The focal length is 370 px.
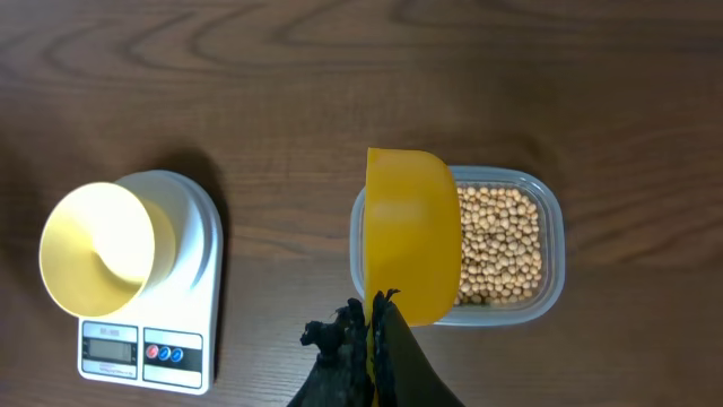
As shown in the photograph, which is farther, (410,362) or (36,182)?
(36,182)

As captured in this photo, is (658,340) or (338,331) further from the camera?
(658,340)

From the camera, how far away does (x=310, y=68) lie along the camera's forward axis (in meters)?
0.40

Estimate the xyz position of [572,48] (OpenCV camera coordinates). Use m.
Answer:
(0.210, -0.150, 0.356)

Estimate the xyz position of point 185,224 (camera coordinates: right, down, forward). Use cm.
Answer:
(-16.9, 2.3, 35.9)

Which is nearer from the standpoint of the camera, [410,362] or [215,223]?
[410,362]

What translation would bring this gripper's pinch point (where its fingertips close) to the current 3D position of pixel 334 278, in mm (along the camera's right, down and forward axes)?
(-23, 42, 273)

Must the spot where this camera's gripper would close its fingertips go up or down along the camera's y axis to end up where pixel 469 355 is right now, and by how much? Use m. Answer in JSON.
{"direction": "down", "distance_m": 0.108}

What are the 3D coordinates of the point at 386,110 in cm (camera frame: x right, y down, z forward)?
(3.0, -9.4, 38.0)

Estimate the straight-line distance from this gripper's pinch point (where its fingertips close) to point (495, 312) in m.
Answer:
0.21

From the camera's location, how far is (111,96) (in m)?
0.44

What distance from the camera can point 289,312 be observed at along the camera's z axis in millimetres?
371

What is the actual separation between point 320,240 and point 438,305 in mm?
270

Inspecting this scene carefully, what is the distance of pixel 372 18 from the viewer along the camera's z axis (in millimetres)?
395

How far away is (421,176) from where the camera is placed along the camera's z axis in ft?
0.39

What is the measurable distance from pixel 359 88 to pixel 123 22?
316 mm

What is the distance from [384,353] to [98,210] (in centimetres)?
37.9

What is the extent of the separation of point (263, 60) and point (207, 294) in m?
0.26

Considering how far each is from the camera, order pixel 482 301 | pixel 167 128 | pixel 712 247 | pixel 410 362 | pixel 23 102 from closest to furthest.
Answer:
pixel 410 362 → pixel 482 301 → pixel 712 247 → pixel 167 128 → pixel 23 102

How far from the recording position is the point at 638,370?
0.31 meters

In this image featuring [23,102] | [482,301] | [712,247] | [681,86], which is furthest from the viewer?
[23,102]

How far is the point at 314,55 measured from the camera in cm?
40.1

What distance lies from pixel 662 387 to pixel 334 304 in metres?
0.29

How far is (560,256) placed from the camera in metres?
0.27

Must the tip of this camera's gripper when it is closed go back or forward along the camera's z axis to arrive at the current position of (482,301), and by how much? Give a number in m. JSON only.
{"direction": "forward", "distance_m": 0.199}

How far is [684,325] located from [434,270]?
0.34 meters

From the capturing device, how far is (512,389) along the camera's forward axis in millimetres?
328
